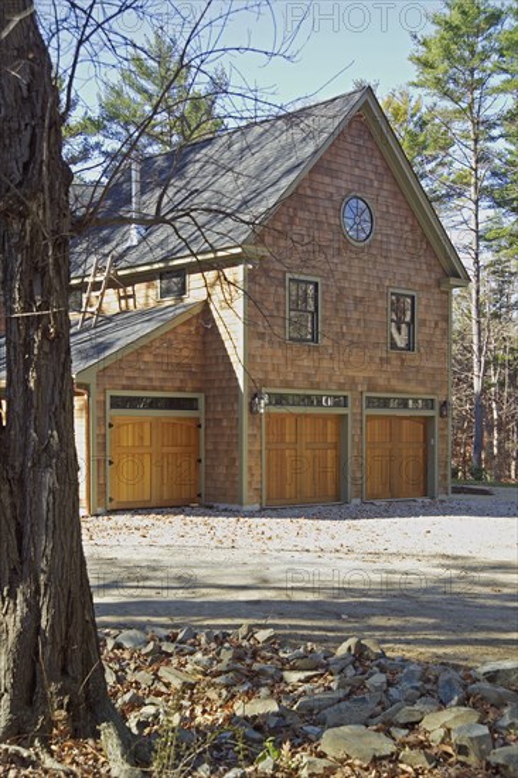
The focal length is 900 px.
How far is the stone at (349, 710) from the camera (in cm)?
522.3
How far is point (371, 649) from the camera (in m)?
6.453
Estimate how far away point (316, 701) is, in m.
5.414
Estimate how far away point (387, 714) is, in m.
5.148
